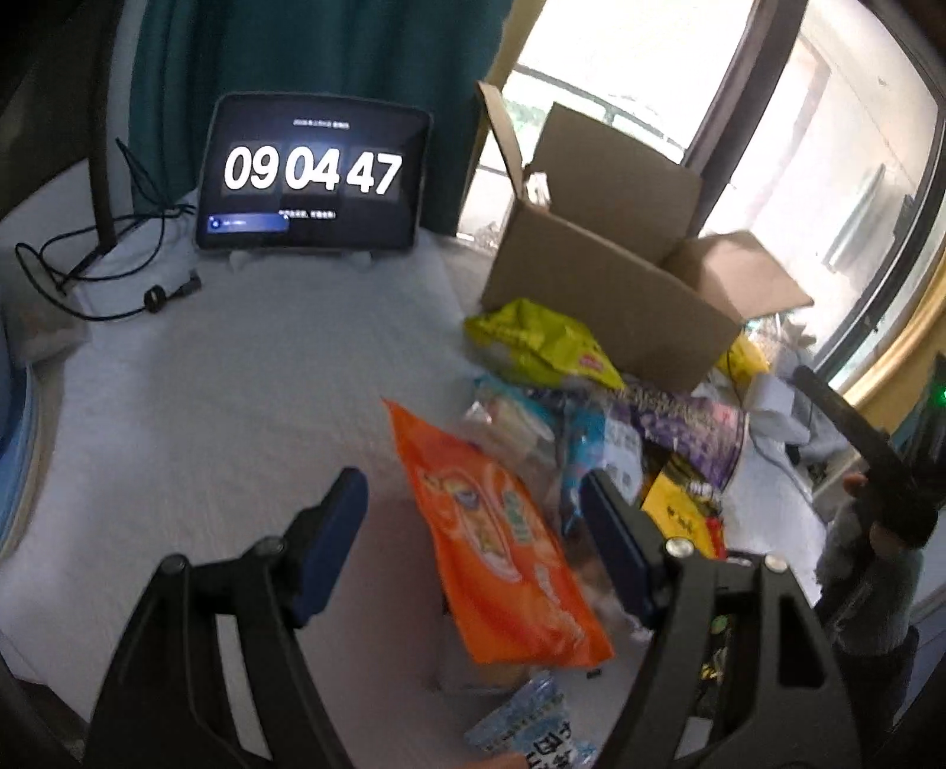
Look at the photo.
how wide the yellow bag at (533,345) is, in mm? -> 63 mm
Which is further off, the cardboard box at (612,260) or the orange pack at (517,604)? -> the cardboard box
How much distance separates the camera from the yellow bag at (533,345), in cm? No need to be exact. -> 27 cm
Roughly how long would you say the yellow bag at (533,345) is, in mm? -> 128 mm
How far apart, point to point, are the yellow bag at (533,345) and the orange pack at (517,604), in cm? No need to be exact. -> 19 cm
